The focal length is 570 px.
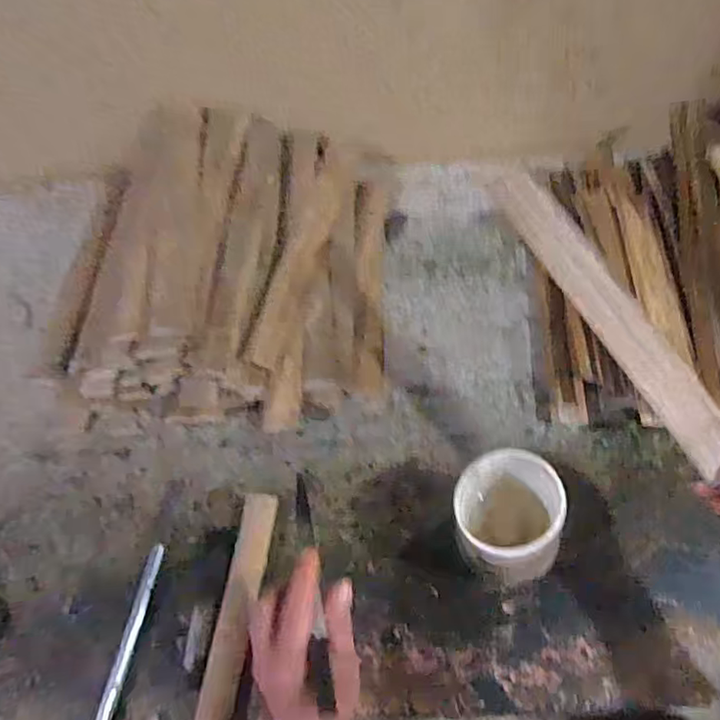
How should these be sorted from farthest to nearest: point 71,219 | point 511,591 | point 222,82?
1. point 71,219
2. point 222,82
3. point 511,591

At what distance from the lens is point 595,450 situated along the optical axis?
1.948 ft

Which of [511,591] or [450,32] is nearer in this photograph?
[511,591]

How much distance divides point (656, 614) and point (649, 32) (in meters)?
0.72

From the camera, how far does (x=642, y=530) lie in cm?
53.8

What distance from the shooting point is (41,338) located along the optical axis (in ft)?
2.69

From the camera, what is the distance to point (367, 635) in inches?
20.67

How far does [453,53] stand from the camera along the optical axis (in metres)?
0.79

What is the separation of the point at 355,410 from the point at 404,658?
281 mm

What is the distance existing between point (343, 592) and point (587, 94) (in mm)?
728

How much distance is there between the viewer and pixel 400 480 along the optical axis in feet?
2.04

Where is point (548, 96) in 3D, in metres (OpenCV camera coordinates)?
(0.261, -0.348, 0.807)

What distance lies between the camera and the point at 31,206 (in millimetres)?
1009

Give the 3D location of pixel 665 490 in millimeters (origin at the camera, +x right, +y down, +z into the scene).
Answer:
(327, 140, 553)

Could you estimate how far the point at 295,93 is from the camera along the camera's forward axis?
2.890 ft

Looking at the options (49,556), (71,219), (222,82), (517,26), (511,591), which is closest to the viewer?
(511,591)

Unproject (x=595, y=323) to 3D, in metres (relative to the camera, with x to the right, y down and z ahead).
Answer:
(0.193, -0.028, 0.452)

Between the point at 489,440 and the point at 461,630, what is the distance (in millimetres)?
209

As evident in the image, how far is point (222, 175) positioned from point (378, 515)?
471 millimetres

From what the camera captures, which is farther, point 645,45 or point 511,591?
point 645,45

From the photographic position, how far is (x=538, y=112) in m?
0.82

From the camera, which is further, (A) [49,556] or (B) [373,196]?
(B) [373,196]

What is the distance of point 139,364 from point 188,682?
338mm
